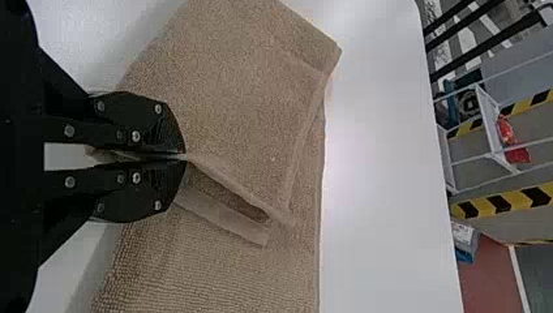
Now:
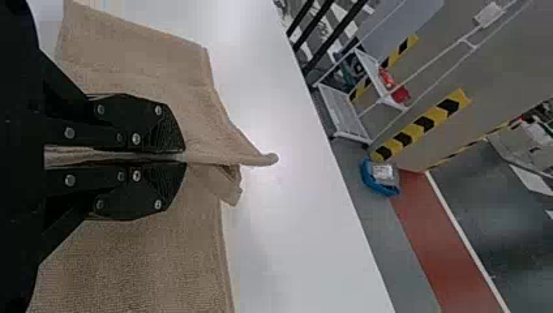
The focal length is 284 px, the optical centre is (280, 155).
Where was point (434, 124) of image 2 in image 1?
[549, 202]
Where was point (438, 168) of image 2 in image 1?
[527, 247]
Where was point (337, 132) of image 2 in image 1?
hidden
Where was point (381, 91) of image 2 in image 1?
[493, 145]
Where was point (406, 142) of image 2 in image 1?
[502, 209]
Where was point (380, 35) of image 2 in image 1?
[511, 76]
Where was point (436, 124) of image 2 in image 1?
[549, 203]
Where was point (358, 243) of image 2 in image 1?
out of view
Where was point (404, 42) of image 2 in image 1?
[543, 93]
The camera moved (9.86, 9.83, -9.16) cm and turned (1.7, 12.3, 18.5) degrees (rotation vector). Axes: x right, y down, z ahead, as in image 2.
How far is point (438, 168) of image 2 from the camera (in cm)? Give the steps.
Match in image 1: (527, 247)
Lens distortion: small
Without the rotation = (527, 247) rotated by (-1.7, -12.3, -18.5) degrees = (452, 179)
Disparity in x = 452 - 438 = 14 px
Pixels from centre = 452 - 280 = 172 px
Depth = (focal length * move right - pixels from centre * move ahead) / disparity = (284 * 9.86 - 172 * (-9.16)) / 14 = (2800.24 - (-1575.52)) / 14 = 4375.76 / 14 = 312.6 cm
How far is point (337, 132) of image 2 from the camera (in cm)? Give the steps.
Match in image 1: hidden, so can't triangulate
Depth by eye ≈ 216.5 cm
